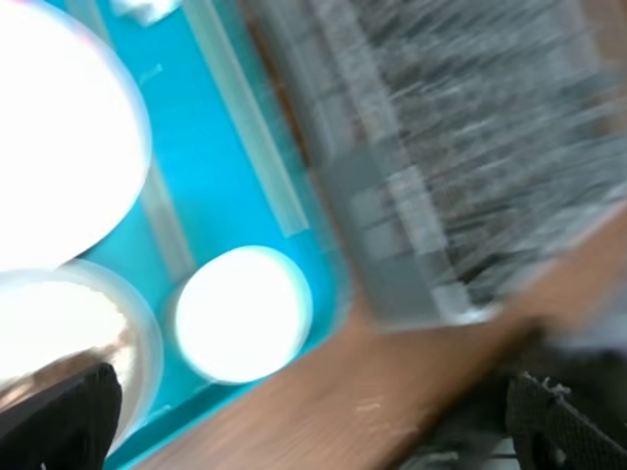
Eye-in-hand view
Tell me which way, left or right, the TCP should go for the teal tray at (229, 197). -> left
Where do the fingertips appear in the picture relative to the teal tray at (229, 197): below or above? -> below
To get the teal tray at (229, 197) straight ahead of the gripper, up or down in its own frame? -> down
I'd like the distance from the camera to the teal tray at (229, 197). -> 351 mm
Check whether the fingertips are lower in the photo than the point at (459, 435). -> no
